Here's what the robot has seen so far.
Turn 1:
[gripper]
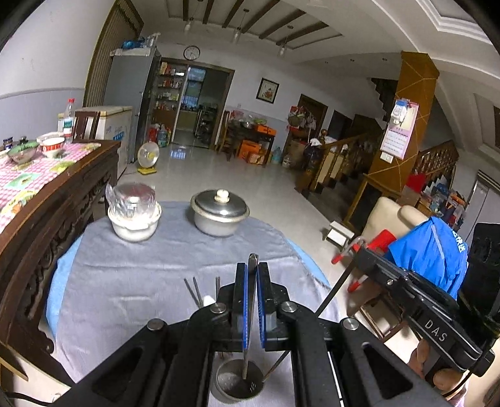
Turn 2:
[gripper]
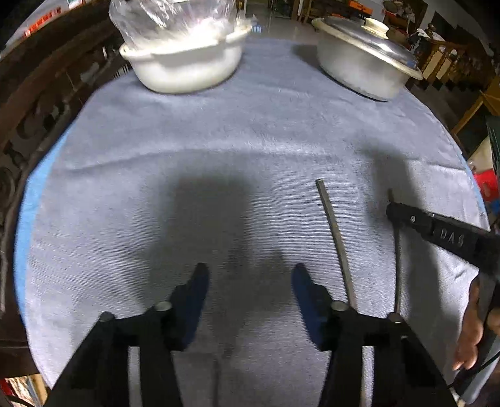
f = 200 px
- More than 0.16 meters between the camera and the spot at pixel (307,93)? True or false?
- true
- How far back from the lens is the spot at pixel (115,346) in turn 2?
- about 0.05 meters
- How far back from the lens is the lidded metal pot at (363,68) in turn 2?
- about 0.22 meters
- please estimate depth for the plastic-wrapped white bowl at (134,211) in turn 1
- about 0.51 meters
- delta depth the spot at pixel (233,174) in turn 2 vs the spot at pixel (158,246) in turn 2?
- about 0.03 meters
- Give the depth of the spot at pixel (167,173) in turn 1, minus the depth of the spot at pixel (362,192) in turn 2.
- 2.44 meters
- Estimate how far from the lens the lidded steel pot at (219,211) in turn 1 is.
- about 0.67 meters
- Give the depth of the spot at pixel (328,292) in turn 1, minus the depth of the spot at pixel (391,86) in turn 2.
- 0.35 meters
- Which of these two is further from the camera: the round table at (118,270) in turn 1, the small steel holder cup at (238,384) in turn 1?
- the round table
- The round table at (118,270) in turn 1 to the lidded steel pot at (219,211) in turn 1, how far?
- about 0.37 meters
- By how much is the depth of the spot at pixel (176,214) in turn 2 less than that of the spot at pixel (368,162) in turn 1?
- 3.09 meters
